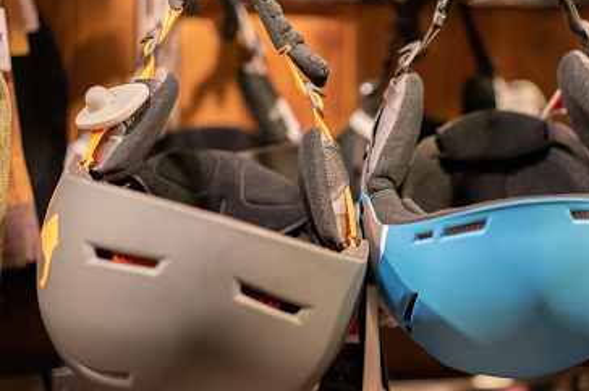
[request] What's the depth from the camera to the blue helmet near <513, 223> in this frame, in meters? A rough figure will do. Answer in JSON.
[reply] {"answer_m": 0.81}
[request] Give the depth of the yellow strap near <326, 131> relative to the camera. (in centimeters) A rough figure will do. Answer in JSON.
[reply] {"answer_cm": 90}
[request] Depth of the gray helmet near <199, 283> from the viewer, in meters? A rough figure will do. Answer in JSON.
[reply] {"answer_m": 0.78}
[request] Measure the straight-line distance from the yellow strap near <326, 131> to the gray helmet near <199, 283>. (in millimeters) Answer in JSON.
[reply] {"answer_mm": 182}
